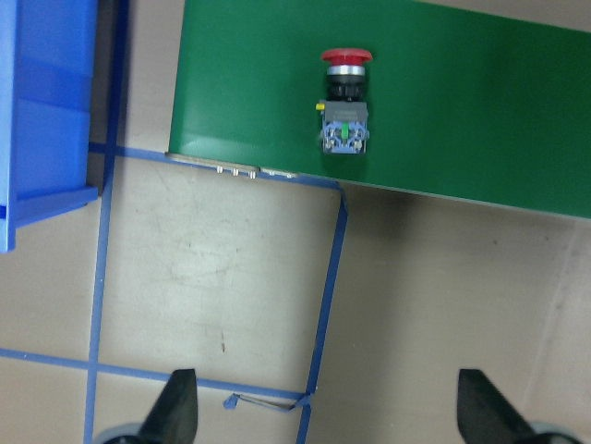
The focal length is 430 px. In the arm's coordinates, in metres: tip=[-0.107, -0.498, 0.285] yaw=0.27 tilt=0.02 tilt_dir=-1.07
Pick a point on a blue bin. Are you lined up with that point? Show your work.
Blue bin: at (48, 34)
Going straight down, the gripper lands at: (310, 242)
Offset right in the picture ≈ -0.202 m
Offset up in the picture ≈ 0.185 m
Picture right, in the arm's axes = (cos(yaw), sin(yaw)) = (cos(0.27), sin(0.27)) = (0.964, 0.267)
Picture up, in the arm's axes = (-sin(yaw), cos(yaw)) = (-0.267, 0.964)
Move = offset right × picture right + offset up × picture up = -0.202 × (0.964, 0.267) + 0.185 × (-0.267, 0.964) = (-0.244, 0.124) m
Goal = tip + move = (-0.107, -0.498) + (-0.244, 0.124) = (-0.351, -0.374) m
Distance to move = √((-0.244)² + 0.124²) = 0.274 m
Lined up (within 0.02 m)? 0.274 ≥ 0.02, so no
